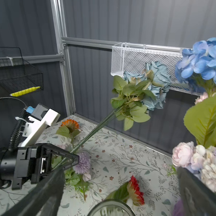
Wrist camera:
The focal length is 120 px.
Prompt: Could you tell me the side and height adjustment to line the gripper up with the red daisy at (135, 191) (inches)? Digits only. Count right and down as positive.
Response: [1.8, 12.7]

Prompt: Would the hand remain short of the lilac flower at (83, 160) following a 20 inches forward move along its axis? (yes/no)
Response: No.

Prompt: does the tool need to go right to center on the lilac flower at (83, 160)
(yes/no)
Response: No.

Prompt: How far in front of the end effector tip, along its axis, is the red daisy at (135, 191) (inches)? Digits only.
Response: 6.8

